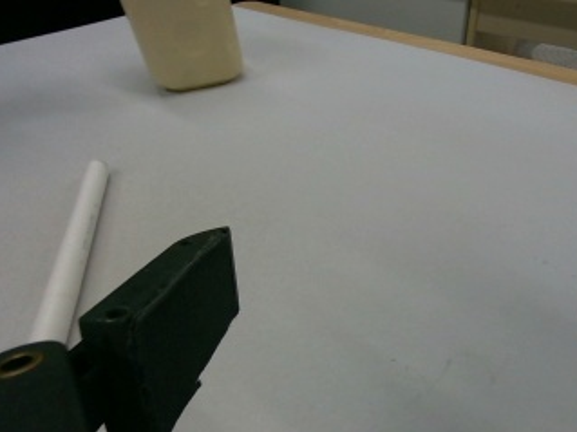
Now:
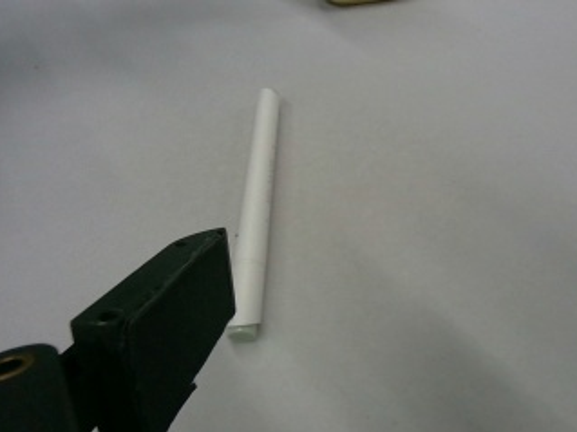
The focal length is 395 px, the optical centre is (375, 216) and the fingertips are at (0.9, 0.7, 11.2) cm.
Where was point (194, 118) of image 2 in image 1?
[22, 194]
